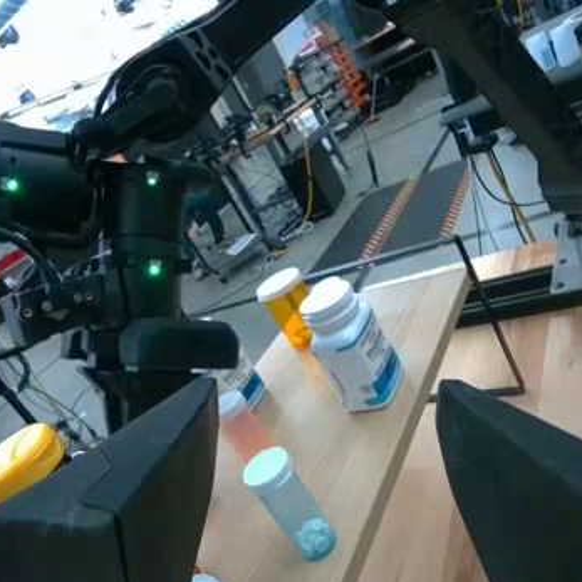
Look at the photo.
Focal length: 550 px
the yellow cap at (24, 460) L/R of the gripper:
Left
tool tip to the white bottle at (354, 353) along axis:
225 millimetres
tool tip to the white cap at (277, 285):
384 millimetres
forward reach from the jaw tips to the yellow cap at (24, 460):
113 millimetres
fingertip-to-white bottle at (354, 353) lateral offset:
37 millimetres to the right
